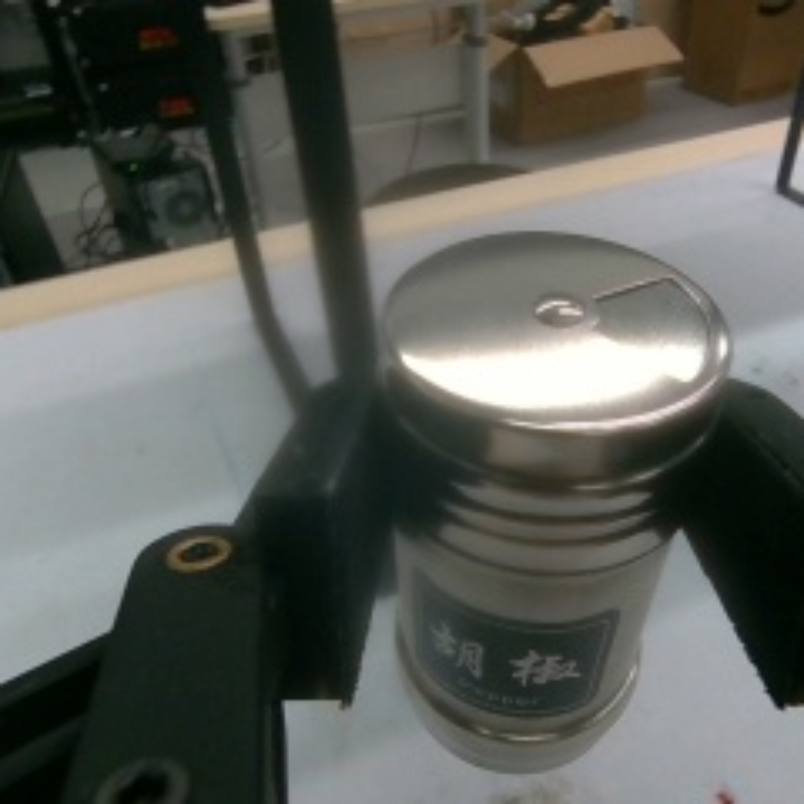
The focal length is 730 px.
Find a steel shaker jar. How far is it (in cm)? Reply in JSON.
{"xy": [557, 340], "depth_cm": 7.6}
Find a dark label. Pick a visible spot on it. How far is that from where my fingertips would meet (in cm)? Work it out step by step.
Where the fingertips would meet: at (528, 451), depth ≈ 11.4 cm
Dark label: at (520, 668), depth ≈ 8.8 cm
Ahead = object depth − fingertip depth = 8.8 − 11.4 = -2.6 cm
Right of the fingertips ≈ -0.3 cm
Down from the fingertips ≈ 2.5 cm
Straight-line distance = √(ahead² + right² + down²) = √((-2.6)² + (-0.3)² + 2.5²) = 3.6 cm
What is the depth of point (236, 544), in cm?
7.1
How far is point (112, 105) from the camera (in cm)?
243.4
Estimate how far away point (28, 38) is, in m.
2.53
